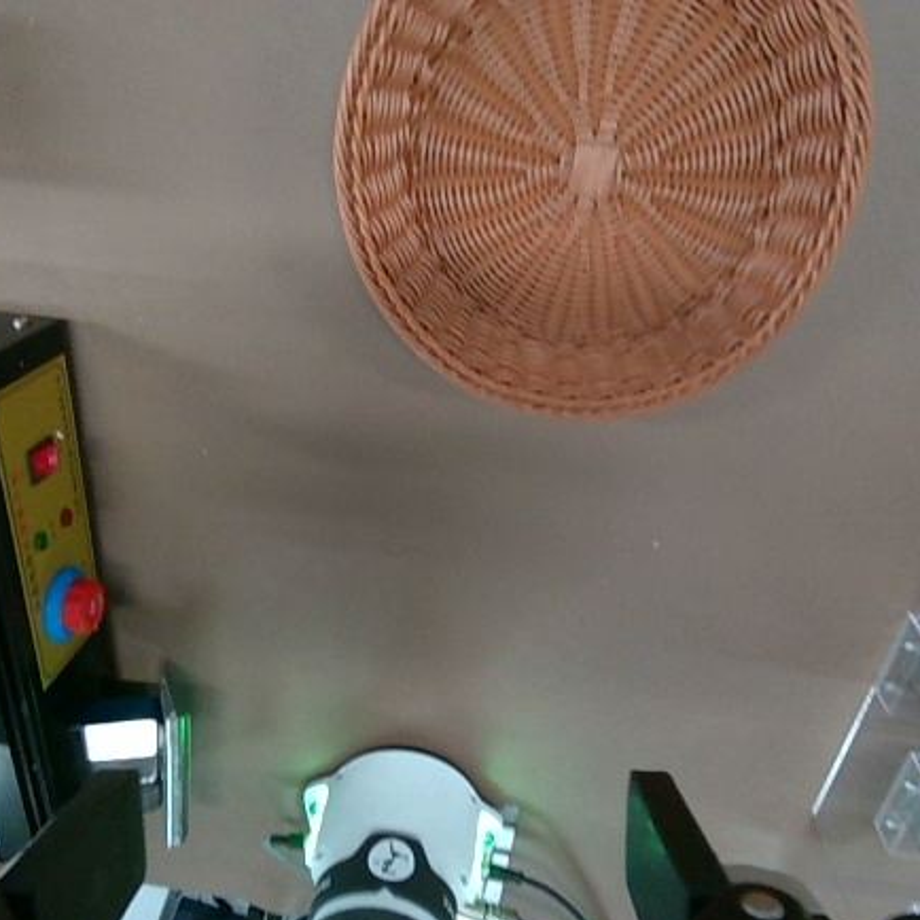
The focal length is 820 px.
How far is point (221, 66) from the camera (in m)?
0.496
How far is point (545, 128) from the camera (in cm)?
48.5
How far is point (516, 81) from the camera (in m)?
0.476
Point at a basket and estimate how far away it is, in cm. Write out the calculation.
Location: (600, 196)
Endpoints: (342, 209), (853, 209)
Apparent size = 853 − 342 = 511 px
Physical size ≈ 28.7 cm
Depth = focal length × physical size ÷ apparent size = 820 × 28.7 ÷ 511 = 46.1 cm
